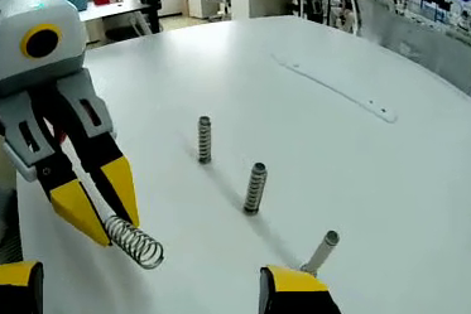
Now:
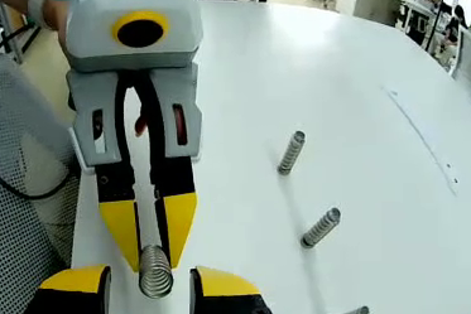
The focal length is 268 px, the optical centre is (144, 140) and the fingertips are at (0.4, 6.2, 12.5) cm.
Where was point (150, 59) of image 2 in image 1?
[54, 68]
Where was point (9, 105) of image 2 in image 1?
out of view
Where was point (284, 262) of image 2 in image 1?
[235, 233]
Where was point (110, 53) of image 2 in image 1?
[22, 69]
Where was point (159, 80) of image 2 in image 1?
[63, 86]
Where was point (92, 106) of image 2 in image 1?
[17, 120]
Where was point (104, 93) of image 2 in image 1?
[23, 109]
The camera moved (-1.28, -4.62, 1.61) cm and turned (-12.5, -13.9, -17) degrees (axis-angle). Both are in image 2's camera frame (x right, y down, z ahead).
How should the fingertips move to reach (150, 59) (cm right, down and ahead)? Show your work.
In image 1: (54, 68)
Lens distortion: too large to triangulate
Depth by eye ~ 15.0 cm
Right of the camera ~ 0.4 cm
Down from the camera ~ -4.7 cm
From the fingertips = (right, down, depth) - fingertips = (0.4, -4.7, 15.0) - (0.4, 6.2, 12.5) = (0.0, -10.9, 2.5) cm
Between the fingers? no
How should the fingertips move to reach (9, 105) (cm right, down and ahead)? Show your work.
In image 1: out of view, so can't triangulate
Depth by eye ~ 26.0 cm
Right of the camera ~ -14.4 cm
Down from the camera ~ -3.8 cm
From the fingertips = (right, down, depth) - fingertips = (-14.4, -3.8, 26.0) - (0.4, 6.2, 12.5) = (-14.8, -10.0, 13.5) cm
Between the fingers? no
